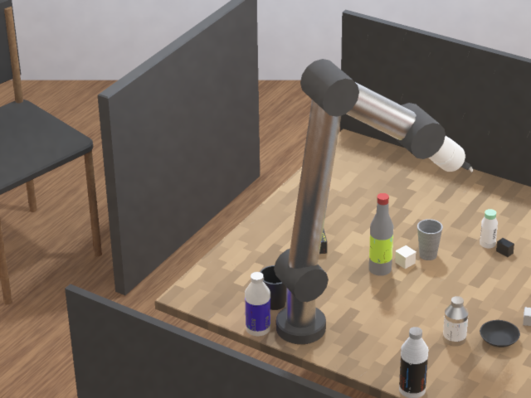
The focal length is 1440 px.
Report the depth value at the spot at pixel 471,205. Report lengths in feet. Roughly is fine. Approx. 13 feet
Report the depth value at the cup seen at 429,238. Report lengths in feet. Roughly is fine. Approx. 12 feet
Report the depth value at the bottle seen at 455,322. Report lengths in feet. Roughly is fine. Approx. 11 feet
Report the depth value at the spot at pixel 20,125. Report lengths in feet. Roughly is fine. Approx. 16 feet
Report the depth value at the cube seen at 405,257. Report lengths in feet. Roughly is fine. Approx. 12 feet
Report the depth value at the spot at pixel 525,67. Report lengths in feet. Roughly is fine. Approx. 13 feet
